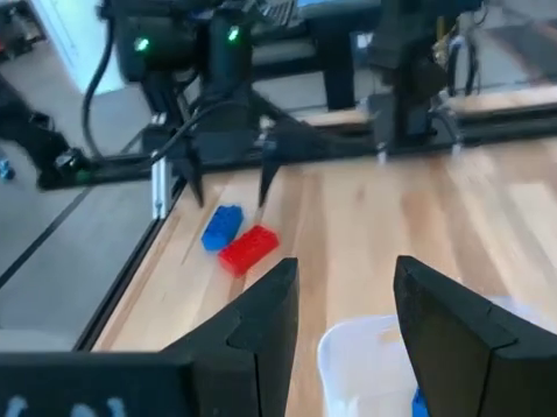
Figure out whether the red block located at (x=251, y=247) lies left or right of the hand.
left

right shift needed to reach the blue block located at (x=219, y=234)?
no

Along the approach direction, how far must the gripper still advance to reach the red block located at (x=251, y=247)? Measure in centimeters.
28.4 centimetres

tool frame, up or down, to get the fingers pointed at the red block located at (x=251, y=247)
down

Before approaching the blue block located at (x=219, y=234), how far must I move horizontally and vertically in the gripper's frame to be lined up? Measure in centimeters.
left: 12.0 centimetres; down: 13.0 centimetres

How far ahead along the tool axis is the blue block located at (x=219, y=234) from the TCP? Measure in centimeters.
31.1 centimetres

